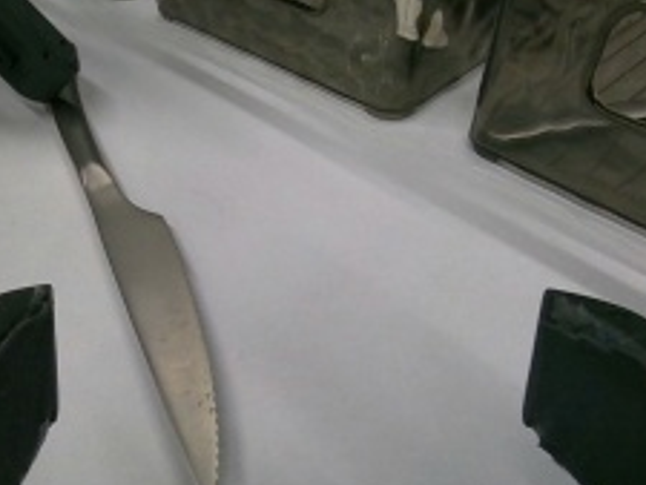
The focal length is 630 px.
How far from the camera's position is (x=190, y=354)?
162mm

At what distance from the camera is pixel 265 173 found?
0.218 meters

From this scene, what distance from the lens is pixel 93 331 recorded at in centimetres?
16.7

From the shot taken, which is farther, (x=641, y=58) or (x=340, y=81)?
(x=641, y=58)

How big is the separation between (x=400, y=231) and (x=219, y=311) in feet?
0.204

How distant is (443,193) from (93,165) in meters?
0.120

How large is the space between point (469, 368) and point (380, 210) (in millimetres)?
62

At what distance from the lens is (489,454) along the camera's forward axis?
0.480 ft

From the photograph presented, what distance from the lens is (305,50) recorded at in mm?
248

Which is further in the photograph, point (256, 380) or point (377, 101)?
point (377, 101)

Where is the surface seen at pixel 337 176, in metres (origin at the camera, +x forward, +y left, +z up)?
(0.217, -0.004, 0.022)

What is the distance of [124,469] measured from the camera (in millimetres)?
138

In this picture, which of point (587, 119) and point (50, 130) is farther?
point (50, 130)

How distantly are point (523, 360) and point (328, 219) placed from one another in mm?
71

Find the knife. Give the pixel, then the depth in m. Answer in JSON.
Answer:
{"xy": [159, 285], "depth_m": 0.178}

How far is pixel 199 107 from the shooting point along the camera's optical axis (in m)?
0.247

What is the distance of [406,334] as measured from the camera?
0.170 metres

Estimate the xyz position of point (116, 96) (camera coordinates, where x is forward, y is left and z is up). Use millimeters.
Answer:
(253, 86, 61)
